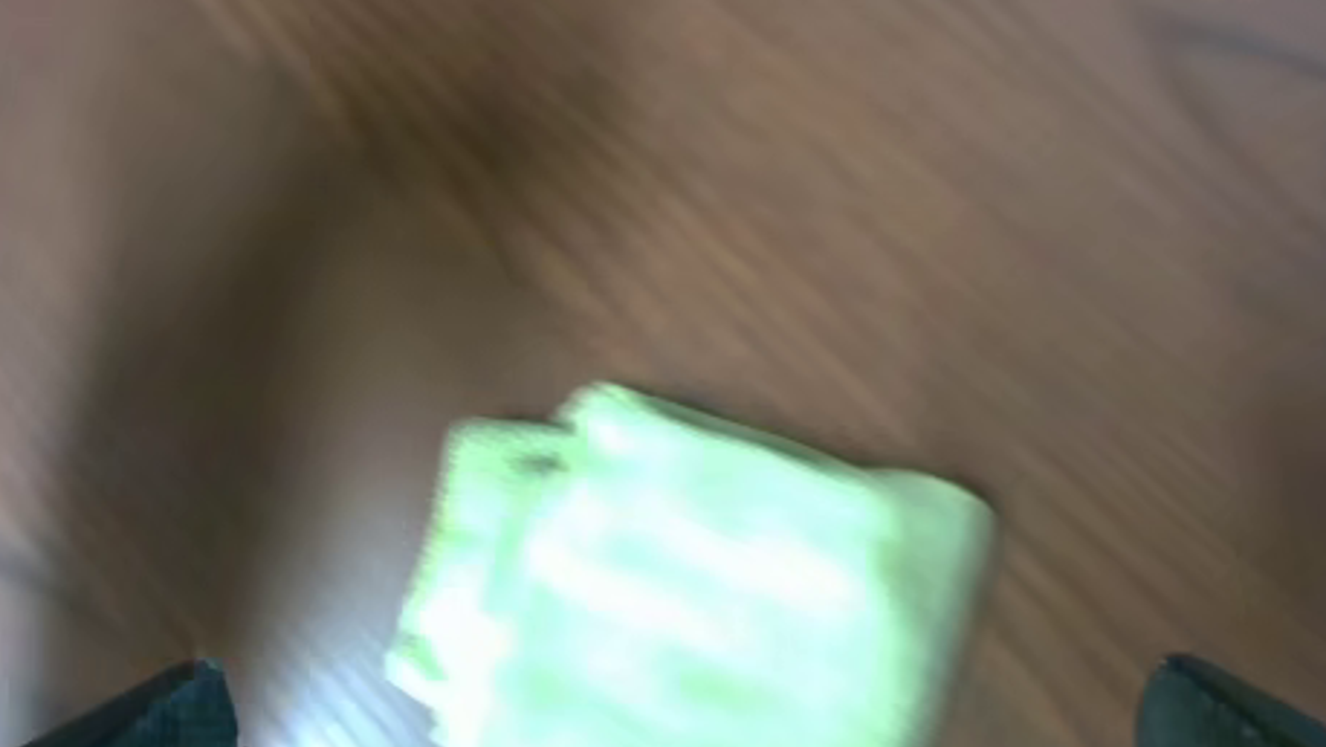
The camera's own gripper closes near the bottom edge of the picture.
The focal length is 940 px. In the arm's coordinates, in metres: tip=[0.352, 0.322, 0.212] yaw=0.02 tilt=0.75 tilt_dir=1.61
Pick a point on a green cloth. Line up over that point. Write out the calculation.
Green cloth: pixel (690, 606)
Where the gripper would land: (686, 708)
Offset right in the image ≈ 0.002 m
Offset up in the image ≈ 0.030 m
Image right, in the arm's axes = (cos(yaw), sin(yaw)) = (cos(0.02), sin(0.02)) = (1.000, 0.020)
Image up, in the arm's axes = (-sin(yaw), cos(yaw)) = (-0.020, 1.000)
Move = offset right × image right + offset up × image up = 0.002 × (1.000, 0.020) + 0.030 × (-0.020, 1.000) = (0.001, 0.030) m
New position = tip + move = (0.352, 0.322) + (0.001, 0.030) = (0.353, 0.352) m
Distance to move = √(0.001² + 0.030²) = 0.030 m
Lined up to begin with (within 0.02 m)? 0.030 ≥ 0.02, so no
